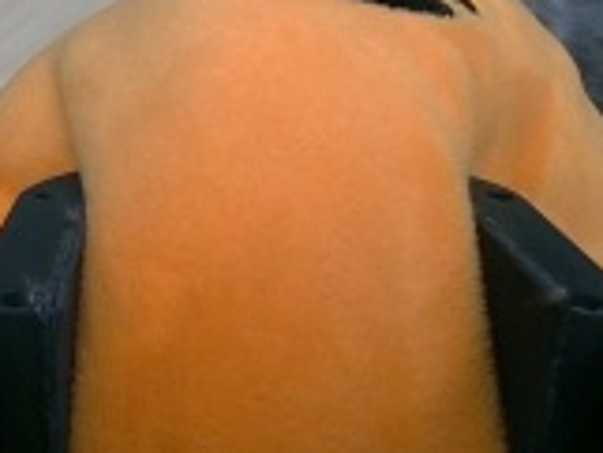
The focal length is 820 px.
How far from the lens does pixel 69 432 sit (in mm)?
83

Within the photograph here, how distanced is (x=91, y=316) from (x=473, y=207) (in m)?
0.04

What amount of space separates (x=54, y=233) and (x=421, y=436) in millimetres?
43

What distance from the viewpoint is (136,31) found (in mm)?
106

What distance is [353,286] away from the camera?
86 millimetres

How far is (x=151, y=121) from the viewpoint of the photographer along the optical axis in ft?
0.30

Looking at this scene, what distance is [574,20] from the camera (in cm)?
28.3

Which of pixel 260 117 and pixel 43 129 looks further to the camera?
pixel 43 129

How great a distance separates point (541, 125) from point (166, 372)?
0.237 ft

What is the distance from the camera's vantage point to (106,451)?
0.08 metres

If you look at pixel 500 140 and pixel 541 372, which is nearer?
pixel 541 372

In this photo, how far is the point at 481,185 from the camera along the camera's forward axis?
10.5 cm

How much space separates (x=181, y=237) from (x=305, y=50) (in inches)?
1.06

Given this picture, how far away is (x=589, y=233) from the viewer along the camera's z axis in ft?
0.43

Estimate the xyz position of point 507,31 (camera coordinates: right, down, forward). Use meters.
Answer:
(0.030, -0.029, 0.124)

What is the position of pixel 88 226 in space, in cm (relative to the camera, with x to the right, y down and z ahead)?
(-2.4, 0.0, 9.0)

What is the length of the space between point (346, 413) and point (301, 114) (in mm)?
32

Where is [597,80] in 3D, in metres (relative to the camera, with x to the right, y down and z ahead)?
(0.094, -0.048, 0.275)

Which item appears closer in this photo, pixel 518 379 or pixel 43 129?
pixel 518 379

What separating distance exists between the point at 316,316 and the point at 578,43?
22.3cm

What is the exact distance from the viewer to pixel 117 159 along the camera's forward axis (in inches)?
3.61
